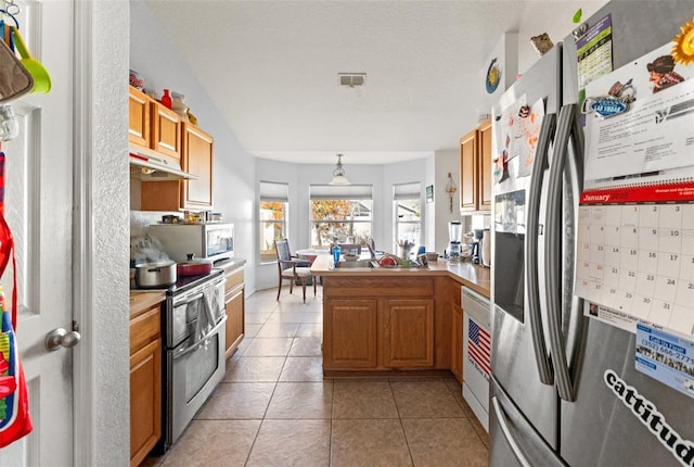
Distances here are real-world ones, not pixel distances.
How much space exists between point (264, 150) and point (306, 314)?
2876mm

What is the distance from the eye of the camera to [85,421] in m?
1.10

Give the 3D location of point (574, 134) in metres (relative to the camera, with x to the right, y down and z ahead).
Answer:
(0.56, -0.24, 0.84)

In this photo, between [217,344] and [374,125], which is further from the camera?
[374,125]

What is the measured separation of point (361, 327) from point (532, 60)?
2.56 m

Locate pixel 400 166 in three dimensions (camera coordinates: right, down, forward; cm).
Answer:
(113, -140, 714)

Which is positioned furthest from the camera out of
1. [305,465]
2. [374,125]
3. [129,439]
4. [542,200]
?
[374,125]

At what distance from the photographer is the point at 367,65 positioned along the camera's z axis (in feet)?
9.71

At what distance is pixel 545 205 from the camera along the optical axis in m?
0.88

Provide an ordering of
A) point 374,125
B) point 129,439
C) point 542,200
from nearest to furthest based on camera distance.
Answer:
point 542,200 < point 129,439 < point 374,125

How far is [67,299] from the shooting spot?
1061mm

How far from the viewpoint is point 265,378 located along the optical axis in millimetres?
2816

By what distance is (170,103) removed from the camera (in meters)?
2.40

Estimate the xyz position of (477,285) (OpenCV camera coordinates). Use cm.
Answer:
(83, 33, 217)

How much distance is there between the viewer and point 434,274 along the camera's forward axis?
277 centimetres

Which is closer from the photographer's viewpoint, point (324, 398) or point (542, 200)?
point (542, 200)

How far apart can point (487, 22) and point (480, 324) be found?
80.3 inches

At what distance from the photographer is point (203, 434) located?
207 cm

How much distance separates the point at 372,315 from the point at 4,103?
2.44 meters

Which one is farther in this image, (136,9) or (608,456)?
(136,9)

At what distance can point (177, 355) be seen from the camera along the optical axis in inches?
74.9

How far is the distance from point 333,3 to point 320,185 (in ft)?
17.0

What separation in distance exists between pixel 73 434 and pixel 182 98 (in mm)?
2216
